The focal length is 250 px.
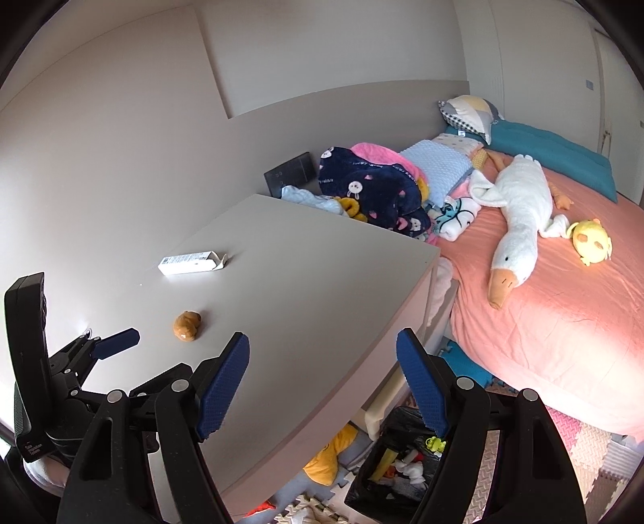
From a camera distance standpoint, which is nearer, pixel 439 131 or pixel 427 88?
pixel 427 88

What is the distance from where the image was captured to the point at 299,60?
528mm

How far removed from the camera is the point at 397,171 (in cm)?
56.6

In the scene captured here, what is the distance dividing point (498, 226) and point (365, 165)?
542 millimetres

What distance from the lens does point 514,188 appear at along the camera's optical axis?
668 millimetres

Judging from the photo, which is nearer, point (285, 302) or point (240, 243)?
point (285, 302)

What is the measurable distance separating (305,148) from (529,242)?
728 mm

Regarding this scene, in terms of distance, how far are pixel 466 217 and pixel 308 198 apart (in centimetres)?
53.1

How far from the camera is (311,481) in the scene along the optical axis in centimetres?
66.3

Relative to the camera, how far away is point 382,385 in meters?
0.51

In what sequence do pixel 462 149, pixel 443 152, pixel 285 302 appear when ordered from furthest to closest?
pixel 462 149 > pixel 443 152 > pixel 285 302

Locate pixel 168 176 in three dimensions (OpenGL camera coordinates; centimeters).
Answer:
(-33.9, 21.0, -44.3)

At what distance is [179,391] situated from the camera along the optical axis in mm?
68

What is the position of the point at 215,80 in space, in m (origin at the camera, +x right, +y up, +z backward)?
(-0.249, 0.447, -0.410)

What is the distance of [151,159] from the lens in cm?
39.6

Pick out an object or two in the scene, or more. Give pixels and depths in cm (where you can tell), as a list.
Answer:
- black liner [397, 467]: 60.5 cm
- yellow toy [328, 460]: 68.1 cm
- white goose plush [519, 213]: 61.8 cm
- yellow plush [592, 241]
- pink sheet [555, 315]

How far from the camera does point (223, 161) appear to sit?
20.73 inches

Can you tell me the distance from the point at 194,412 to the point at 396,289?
0.894ft
